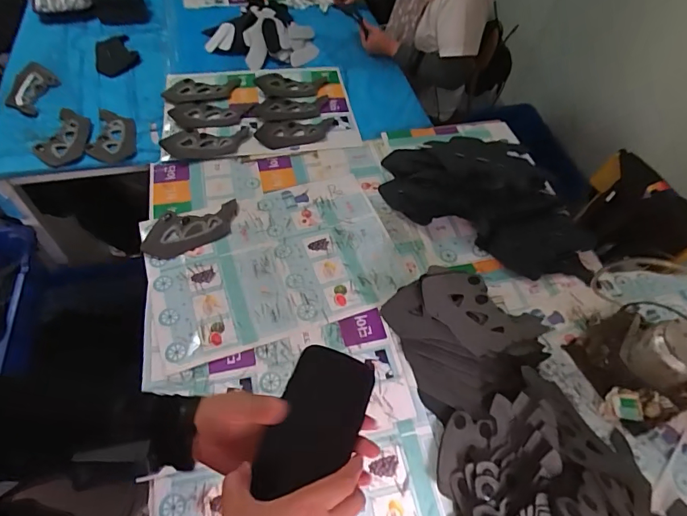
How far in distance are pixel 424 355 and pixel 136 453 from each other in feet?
1.857

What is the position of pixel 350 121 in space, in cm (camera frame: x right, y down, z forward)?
(2.1, -39.6, 127.2)

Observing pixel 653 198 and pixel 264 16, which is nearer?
pixel 653 198

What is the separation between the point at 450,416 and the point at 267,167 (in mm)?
751

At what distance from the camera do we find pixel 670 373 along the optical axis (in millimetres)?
769

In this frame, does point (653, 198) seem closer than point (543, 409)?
No

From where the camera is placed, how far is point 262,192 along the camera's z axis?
1.122 m

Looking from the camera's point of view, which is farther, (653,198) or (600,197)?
(600,197)

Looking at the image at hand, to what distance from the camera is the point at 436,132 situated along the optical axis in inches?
50.71

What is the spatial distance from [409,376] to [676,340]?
46.7cm

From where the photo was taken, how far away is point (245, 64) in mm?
1371

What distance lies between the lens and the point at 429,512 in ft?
2.326

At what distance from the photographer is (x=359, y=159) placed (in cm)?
119.2

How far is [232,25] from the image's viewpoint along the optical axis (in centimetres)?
150.0

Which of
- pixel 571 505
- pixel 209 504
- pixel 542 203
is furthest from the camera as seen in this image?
pixel 542 203

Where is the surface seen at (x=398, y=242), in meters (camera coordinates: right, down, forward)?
(0.129, -0.037, 1.033)

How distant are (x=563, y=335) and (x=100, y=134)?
1.251 metres

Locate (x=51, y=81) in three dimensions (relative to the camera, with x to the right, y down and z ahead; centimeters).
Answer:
(-89.2, -53.7, 134.2)

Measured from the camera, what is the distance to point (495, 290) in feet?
3.188

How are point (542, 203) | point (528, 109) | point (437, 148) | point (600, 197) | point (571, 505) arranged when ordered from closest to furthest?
point (571, 505)
point (542, 203)
point (437, 148)
point (600, 197)
point (528, 109)

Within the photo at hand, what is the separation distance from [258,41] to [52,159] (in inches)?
28.12

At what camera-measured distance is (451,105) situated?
5.519ft

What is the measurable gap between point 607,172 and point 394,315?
1020mm
